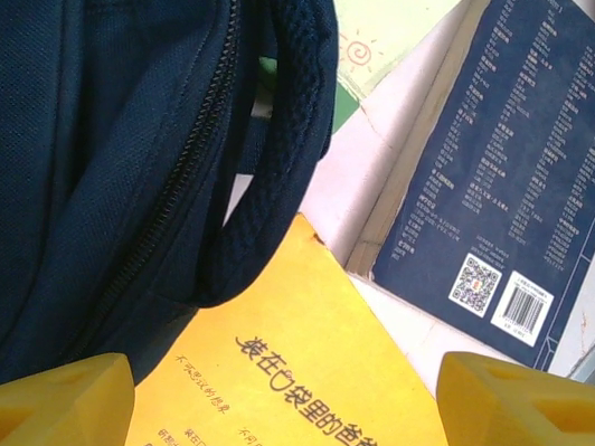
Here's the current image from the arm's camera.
1. What distance is the yellow book seen at (300, 391) from the robot's fingertips? Answer in centimetres. Return JSON.
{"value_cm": 9.9}
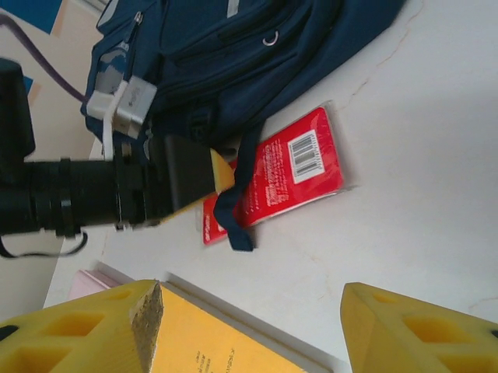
2. What distance is the red packet seen at (284, 175) from the robot's fingertips? Answer in centimetres. Return JSON.
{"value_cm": 17.7}
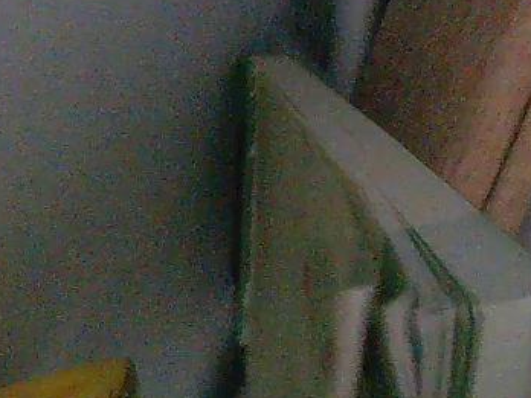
3. What distance is the green-covered book seen at (423, 345) from the robot's fingertips? Answer in centimetres. Return JSON.
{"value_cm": 3.9}
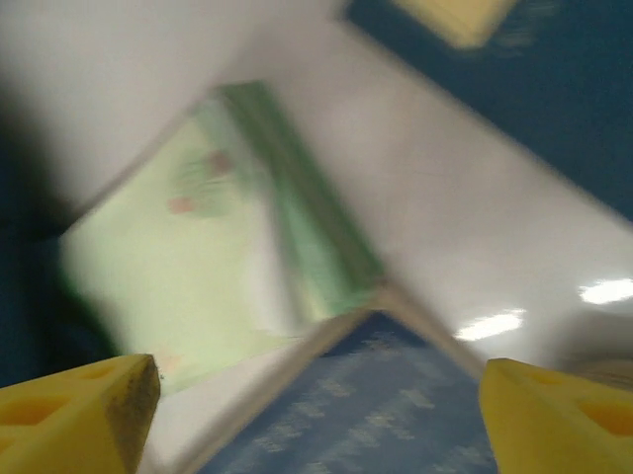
4. What distance is the green notebook from the robot's fingertips? Answer in centimetres. Return JSON.
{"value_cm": 8.5}
